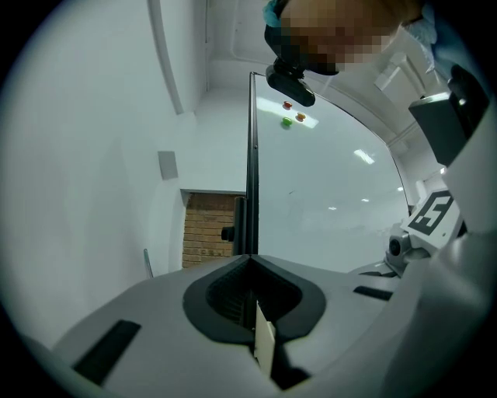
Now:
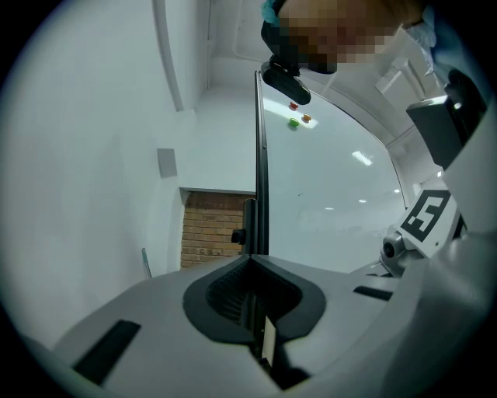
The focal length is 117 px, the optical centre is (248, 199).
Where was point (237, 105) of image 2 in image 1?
[236, 106]
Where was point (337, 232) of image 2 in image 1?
[332, 230]
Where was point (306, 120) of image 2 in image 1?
[300, 119]
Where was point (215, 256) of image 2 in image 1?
[216, 256]
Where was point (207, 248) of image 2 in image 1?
[208, 248]
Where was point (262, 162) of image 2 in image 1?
[252, 162]
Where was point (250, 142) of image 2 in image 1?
hidden
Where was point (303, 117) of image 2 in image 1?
[297, 116]
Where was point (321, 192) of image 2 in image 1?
[314, 190]
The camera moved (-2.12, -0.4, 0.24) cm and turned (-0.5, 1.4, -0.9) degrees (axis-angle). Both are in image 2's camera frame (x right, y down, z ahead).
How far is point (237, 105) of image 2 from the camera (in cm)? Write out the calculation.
Same point in image 1: (236, 106)
Lens distortion: too large to triangulate
Depth ≈ 122.3 cm
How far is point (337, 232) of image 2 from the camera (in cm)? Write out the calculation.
Same point in image 1: (332, 230)
Lens distortion: too large to triangulate
Depth ≈ 21.2 cm
